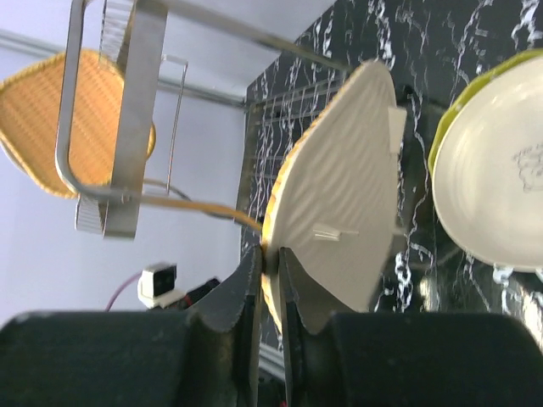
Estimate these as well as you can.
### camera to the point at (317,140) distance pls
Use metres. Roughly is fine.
0.17 metres

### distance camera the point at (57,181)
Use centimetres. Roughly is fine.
51 centimetres

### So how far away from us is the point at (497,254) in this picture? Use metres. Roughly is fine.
0.31 metres

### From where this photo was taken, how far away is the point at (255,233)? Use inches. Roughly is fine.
34 inches

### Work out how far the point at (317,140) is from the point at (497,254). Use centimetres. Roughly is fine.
25 centimetres

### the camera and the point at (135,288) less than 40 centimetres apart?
no

